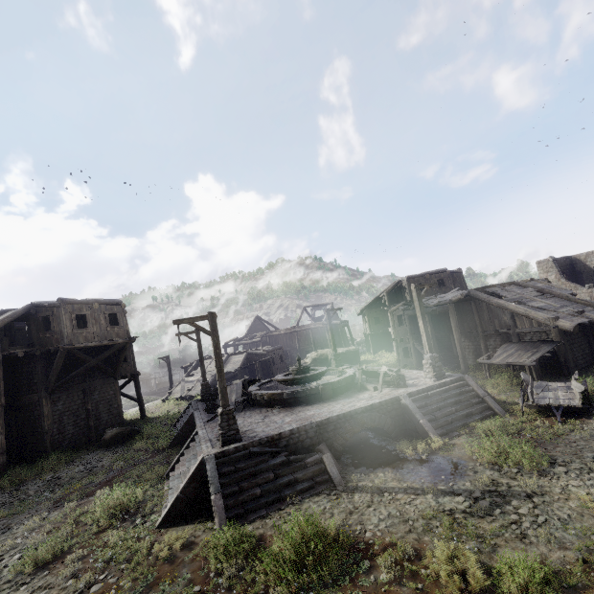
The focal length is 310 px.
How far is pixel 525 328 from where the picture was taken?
18980 mm

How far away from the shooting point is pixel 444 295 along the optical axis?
76.4ft

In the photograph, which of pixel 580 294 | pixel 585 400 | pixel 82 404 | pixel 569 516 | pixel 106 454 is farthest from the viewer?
pixel 580 294

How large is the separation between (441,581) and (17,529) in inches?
539

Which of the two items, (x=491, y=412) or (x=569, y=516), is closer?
(x=569, y=516)

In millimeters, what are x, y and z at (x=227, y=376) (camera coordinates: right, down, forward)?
(-7364, 8611, 32589)

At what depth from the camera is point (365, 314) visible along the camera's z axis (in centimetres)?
4157

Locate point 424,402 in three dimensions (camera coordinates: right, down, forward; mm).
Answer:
(5395, 4501, 12819)

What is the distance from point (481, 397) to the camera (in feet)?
44.1

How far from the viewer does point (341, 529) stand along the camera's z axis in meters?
7.45

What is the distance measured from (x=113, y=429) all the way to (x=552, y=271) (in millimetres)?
44632

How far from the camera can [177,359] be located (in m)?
77.2

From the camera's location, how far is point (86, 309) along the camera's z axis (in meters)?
20.8

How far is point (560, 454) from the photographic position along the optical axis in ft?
30.1

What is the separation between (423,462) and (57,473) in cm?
1777

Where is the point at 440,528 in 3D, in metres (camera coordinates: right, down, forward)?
(3.25, 5.26, 6.86)

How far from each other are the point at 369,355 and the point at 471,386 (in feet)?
77.5

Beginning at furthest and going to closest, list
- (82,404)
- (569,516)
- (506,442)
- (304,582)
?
(82,404)
(506,442)
(569,516)
(304,582)

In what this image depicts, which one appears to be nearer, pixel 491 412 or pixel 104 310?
pixel 491 412

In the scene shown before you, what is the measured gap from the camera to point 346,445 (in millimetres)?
12788

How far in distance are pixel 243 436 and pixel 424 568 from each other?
23.3ft

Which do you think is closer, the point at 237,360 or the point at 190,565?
the point at 190,565

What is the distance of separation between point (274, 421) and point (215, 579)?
20.5 ft
